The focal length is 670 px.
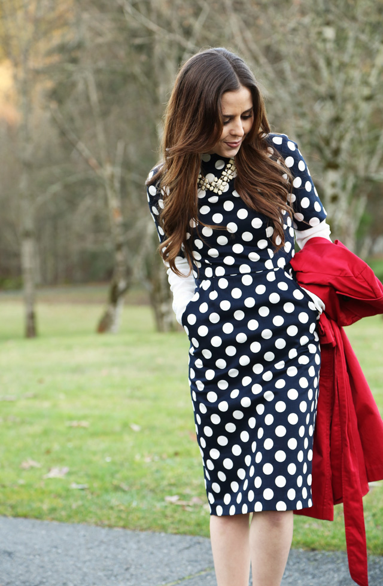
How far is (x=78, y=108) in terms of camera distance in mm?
20297

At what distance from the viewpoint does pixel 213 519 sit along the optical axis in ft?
8.20

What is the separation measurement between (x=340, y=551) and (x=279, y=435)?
4.61 ft

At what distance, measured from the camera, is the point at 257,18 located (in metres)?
11.2

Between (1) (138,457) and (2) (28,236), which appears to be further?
(2) (28,236)

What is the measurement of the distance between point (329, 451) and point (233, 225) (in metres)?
0.90

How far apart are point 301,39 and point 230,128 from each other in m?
8.98

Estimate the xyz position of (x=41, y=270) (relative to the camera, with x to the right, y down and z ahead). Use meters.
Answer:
(-11.33, -1.70, 50.62)

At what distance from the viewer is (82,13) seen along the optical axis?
16062mm

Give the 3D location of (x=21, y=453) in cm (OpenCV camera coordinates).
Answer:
(-139, 131, 547)

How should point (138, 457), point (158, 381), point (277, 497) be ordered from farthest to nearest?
point (158, 381) → point (138, 457) → point (277, 497)

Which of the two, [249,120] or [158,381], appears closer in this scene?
[249,120]

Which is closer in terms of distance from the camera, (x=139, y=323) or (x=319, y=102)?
(x=319, y=102)

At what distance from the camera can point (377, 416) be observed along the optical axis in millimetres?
2531

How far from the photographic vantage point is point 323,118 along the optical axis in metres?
11.1

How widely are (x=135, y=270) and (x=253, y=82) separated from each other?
16.2 metres

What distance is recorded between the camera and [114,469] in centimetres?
496

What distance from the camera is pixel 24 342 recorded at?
14812 mm

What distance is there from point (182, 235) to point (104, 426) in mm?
4061

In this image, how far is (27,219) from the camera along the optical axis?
18.2 meters

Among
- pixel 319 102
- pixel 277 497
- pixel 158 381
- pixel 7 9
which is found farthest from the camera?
pixel 7 9

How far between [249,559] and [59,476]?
264 cm

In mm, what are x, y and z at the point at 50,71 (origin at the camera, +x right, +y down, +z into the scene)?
(-3712, -5840, 17641)
